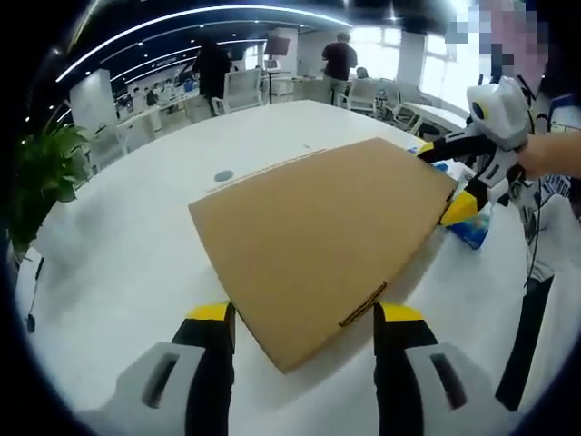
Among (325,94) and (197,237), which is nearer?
(197,237)

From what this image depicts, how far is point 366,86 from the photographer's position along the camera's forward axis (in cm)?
225.5

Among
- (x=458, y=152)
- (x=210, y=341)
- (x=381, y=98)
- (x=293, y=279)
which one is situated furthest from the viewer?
(x=381, y=98)

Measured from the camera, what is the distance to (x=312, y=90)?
3391 mm

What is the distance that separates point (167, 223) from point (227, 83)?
2110 mm

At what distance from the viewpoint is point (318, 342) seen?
0.281ft

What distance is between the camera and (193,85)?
353.1 centimetres

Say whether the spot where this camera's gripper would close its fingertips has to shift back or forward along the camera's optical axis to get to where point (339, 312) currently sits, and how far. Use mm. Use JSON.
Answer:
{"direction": "back", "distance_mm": 27}

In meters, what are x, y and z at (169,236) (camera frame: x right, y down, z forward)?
(-0.205, 0.024, 0.245)

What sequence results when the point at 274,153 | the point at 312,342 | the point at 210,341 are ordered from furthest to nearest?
the point at 274,153, the point at 312,342, the point at 210,341

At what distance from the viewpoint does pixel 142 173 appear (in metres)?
0.392

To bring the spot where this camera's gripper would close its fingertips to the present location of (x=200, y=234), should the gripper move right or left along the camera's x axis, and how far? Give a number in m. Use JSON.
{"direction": "left", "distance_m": 0.074}

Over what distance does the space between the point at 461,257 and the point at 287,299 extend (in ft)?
0.944

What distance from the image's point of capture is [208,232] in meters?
0.131

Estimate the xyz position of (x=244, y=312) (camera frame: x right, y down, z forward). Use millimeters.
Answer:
(-32, 50, 95)

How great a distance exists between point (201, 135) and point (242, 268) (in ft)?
2.056

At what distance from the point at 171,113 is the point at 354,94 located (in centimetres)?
422.7

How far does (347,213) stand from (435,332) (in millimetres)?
177

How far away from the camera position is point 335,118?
2.197ft

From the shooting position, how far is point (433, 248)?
23.7 cm

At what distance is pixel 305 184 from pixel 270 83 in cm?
359.7

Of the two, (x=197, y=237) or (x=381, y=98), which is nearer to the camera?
(x=197, y=237)

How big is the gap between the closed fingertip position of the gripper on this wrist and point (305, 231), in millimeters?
45

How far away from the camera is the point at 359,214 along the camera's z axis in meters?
0.149

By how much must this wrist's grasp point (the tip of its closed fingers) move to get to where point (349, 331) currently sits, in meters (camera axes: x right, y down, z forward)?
(0.050, 0.061, 0.041)

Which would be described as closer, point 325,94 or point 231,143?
point 231,143

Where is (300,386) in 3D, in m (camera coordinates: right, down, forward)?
(-0.002, 0.150, 0.126)
